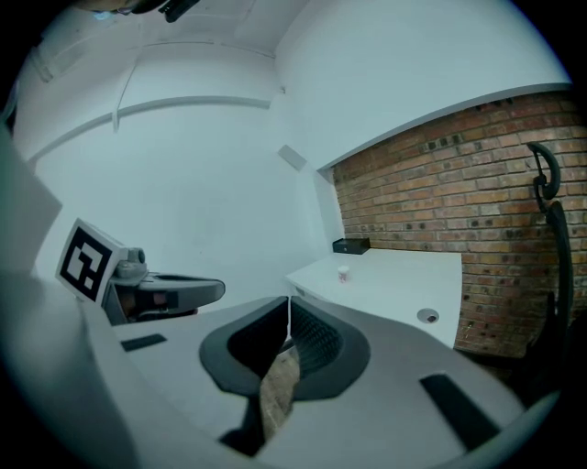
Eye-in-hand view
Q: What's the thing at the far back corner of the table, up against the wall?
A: It's a low black box or tray.
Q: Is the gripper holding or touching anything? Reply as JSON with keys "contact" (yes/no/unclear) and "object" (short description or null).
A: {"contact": "unclear", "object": "brownish strip visible just below the fingertips"}
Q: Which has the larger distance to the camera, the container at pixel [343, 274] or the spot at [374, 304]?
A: the container at pixel [343, 274]
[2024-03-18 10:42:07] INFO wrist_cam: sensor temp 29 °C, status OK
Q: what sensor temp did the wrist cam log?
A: 29 °C
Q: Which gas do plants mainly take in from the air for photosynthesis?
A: Carbon dioxide
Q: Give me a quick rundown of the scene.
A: Fisheye view from a gripper in a room with plain white walls and a section of exposed brick on the right. A white table with a few small items on it stands against the brick. Another device with a black-and-white square marker is visible on the left.
